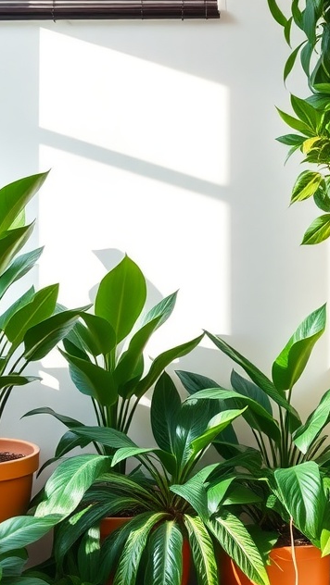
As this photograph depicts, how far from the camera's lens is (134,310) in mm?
2336

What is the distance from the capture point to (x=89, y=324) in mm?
2212

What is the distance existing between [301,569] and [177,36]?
165cm

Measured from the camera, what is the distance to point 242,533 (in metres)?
2.10

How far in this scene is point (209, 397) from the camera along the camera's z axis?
2.13m

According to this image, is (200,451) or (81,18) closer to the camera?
(200,451)

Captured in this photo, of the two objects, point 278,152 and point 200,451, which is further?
point 278,152

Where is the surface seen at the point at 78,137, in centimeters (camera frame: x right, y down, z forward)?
(-28, -50, 259)

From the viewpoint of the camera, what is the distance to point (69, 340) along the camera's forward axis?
2.37m

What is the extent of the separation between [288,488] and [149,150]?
1170 millimetres

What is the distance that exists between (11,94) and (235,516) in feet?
4.79

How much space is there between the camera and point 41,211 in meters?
2.59

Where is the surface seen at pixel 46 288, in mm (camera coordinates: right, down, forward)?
(-308, -11, 2136)

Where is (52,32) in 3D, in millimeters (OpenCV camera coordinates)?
(-358, -827, 2578)

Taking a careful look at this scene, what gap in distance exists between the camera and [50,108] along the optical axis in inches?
102

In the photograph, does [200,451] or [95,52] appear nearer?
[200,451]

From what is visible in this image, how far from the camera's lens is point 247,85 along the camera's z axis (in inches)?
102

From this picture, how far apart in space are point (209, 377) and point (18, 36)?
1.25m

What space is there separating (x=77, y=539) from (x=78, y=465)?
0.25 metres

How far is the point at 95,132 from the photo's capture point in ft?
8.51

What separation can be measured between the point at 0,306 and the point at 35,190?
0.55m
